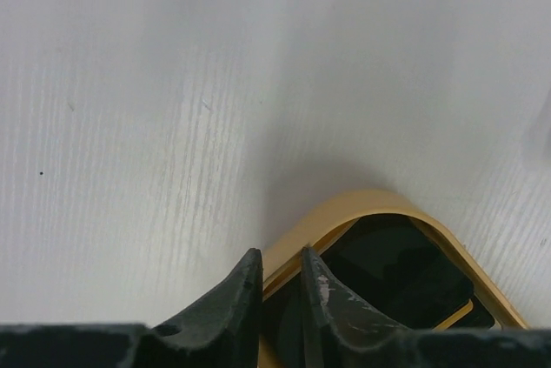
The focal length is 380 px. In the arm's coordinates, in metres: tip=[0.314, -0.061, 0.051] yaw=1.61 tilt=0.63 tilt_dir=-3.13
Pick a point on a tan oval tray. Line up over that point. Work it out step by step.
Tan oval tray: pixel (335, 215)
Where the gripper would land: (279, 226)
Error right in the picture ≈ 0.025 m
Error up in the picture ≈ 0.011 m
Picture right, in the arm's axes = (cos(yaw), sin(yaw)) = (cos(1.61), sin(1.61)) = (-0.039, 0.999)
Picture up, in the arm's axes = (-sin(yaw), cos(yaw)) = (-0.999, -0.039)
Move = error right × picture right + error up × picture up = 0.025 × (-0.039, 0.999) + 0.011 × (-0.999, -0.039) = (-0.012, 0.025) m
New position = tip + move = (0.314, -0.061) + (-0.012, 0.025) = (0.302, -0.036) m
Length of the move = √((-0.012)² + 0.025²) = 0.028 m
Lined up already (within 0.02 m)? 0.028 ≥ 0.02, so no
